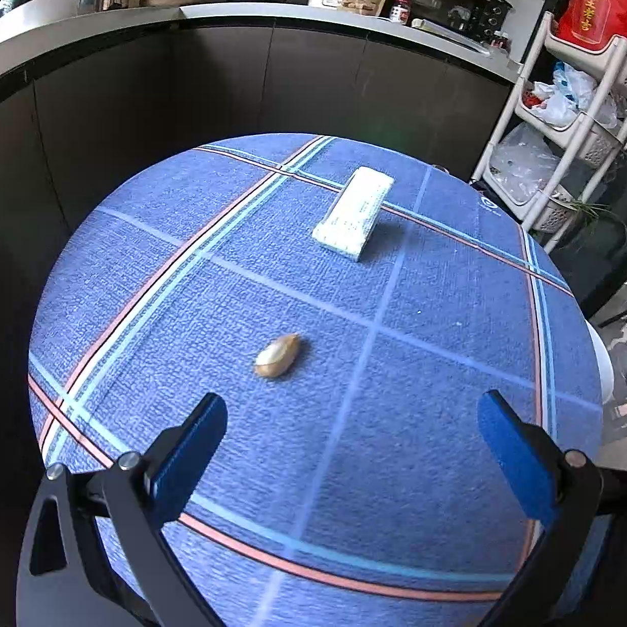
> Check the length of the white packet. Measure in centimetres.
It's 7.4 cm long.
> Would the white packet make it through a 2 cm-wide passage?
nope
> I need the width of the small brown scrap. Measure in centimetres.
1.9 cm
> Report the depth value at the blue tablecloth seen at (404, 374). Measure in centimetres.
About 20.3 cm from the camera.
